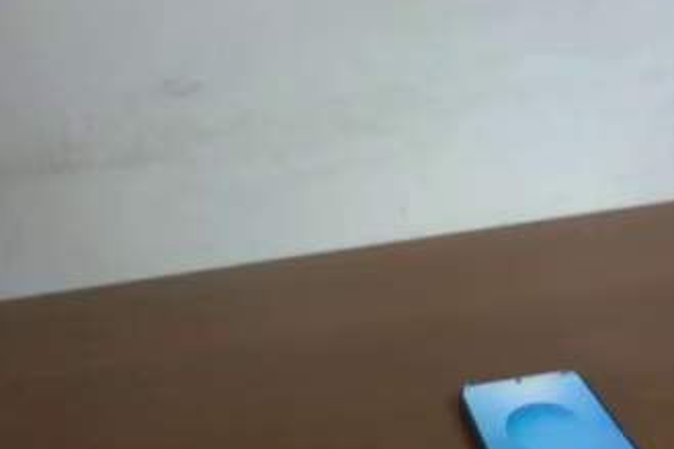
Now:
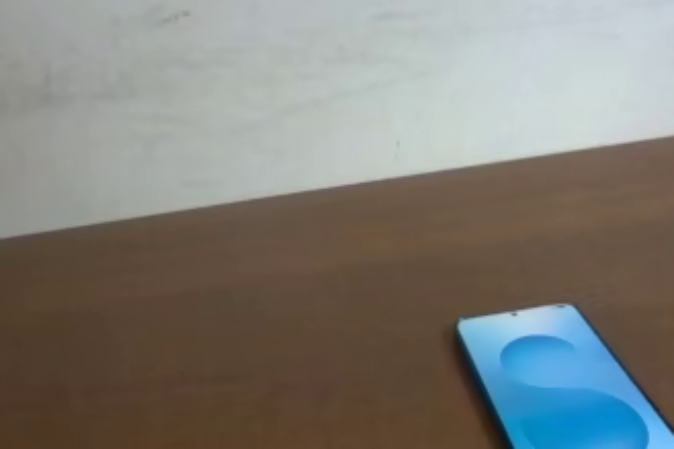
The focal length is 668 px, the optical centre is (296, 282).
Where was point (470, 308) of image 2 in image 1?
[475, 374]
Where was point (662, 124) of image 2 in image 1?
[661, 189]
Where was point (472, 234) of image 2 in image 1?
[476, 299]
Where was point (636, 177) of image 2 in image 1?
[636, 242]
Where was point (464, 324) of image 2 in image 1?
[469, 391]
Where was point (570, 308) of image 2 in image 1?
[573, 376]
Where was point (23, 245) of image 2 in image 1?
[37, 304]
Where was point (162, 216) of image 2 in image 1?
[173, 277]
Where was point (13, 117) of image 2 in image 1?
[31, 182]
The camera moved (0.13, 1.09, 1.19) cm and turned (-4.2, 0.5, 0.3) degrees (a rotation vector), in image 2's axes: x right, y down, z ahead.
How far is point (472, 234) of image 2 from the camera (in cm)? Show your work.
Same point in image 1: (476, 299)
Lens distortion: small
Without the rotation = (476, 299) rotated by (4.2, -0.5, -0.3) degrees = (470, 249)
Shift in y = 249 - 234 = 15 px
Pixels from centre = 249 - 282 = -33 px
Depth = (focal length · move down - pixels from centre · move ahead) / shift = (668 · 1.09 - (-33) · 1.19) / 15 = (728.12 - (-39.27)) / 15 = 767.39 / 15 = 51.2 cm
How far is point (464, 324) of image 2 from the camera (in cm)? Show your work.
Same point in image 1: (469, 391)
Lens distortion: small
Without the rotation = (469, 391) rotated by (4.2, -0.5, -0.3) degrees = (462, 340)
Shift in y = 340 - 324 = 16 px
Pixels from centre = 340 - 282 = 58 px
Depth = (focal length · move down - pixels from centre · move ahead) / shift = (668 · 1.09 - 58 · 1.19) / 16 = (728.12 - 69.02) / 16 = 659.1 / 16 = 41.2 cm
